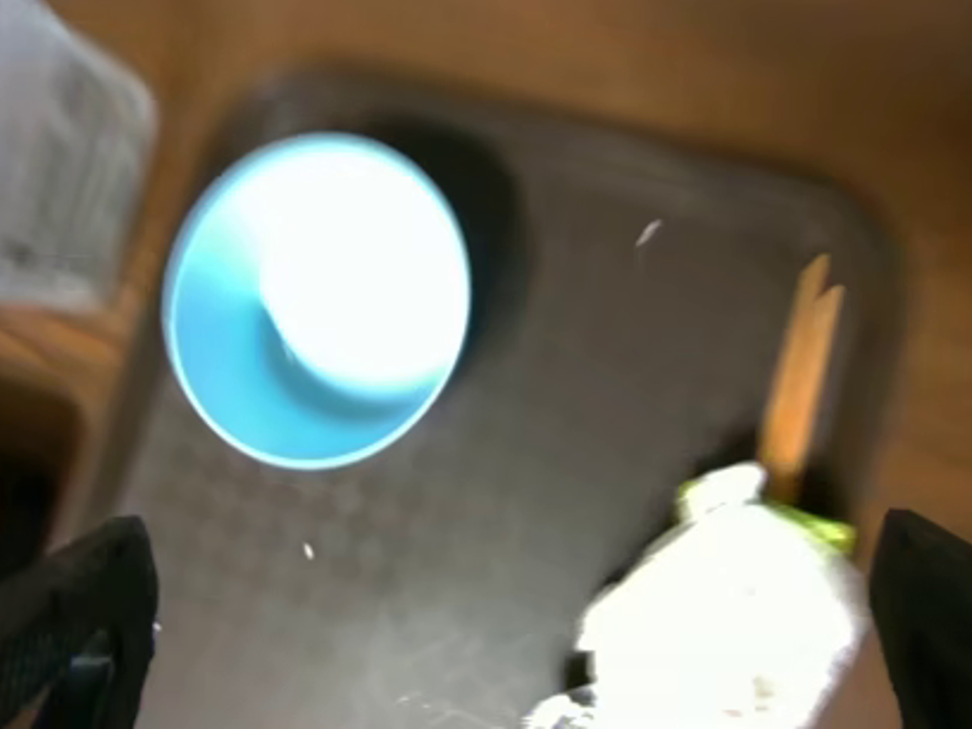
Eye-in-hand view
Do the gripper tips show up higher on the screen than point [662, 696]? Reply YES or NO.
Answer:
YES.
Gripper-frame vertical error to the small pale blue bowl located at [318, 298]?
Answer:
2.6 inches down.
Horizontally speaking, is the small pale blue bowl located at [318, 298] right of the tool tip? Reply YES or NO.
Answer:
NO.
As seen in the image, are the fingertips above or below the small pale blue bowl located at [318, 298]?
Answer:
Below.
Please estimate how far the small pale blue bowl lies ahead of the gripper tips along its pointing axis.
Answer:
Roughly 9.0 inches.
